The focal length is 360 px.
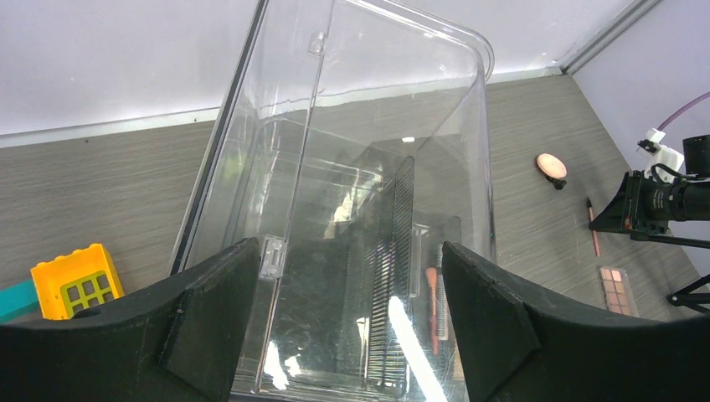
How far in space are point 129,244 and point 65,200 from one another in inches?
3.63

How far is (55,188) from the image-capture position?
0.428 meters

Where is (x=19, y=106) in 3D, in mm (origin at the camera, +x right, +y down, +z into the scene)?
(-390, -113, 417)

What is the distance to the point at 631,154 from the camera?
0.783 meters

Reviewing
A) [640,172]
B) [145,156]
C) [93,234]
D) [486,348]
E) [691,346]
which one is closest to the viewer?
[691,346]

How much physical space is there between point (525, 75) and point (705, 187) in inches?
16.66

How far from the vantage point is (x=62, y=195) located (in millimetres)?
428

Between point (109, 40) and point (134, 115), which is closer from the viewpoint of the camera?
point (109, 40)

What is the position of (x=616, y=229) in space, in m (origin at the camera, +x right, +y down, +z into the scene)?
(0.442, 0.044, 0.604)

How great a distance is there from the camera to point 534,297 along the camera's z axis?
86 millimetres

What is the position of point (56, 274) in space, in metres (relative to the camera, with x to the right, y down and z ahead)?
(-0.316, 0.075, 0.379)

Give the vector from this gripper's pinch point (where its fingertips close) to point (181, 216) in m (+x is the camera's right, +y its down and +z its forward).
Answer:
(-0.219, -0.001, 0.310)

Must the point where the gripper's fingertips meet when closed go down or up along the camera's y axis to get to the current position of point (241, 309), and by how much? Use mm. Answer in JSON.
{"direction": "down", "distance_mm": 20}

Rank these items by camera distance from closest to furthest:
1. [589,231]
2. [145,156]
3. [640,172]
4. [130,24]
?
1. [130,24]
2. [145,156]
3. [640,172]
4. [589,231]

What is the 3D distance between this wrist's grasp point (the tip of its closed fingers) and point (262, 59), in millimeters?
117

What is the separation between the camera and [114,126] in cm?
48.0

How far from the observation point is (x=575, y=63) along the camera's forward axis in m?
0.844

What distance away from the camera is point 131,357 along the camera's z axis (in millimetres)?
65

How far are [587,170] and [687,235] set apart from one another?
24.8cm

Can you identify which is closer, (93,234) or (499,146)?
(93,234)

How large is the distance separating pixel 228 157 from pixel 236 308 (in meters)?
0.083

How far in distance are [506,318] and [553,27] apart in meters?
0.794

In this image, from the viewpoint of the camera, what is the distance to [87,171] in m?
0.447

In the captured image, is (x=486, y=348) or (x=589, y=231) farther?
(x=589, y=231)

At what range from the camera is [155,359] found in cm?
7.3

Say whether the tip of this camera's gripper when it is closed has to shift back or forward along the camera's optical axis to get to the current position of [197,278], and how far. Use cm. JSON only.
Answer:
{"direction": "back", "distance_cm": 5.0}

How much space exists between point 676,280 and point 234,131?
859 millimetres
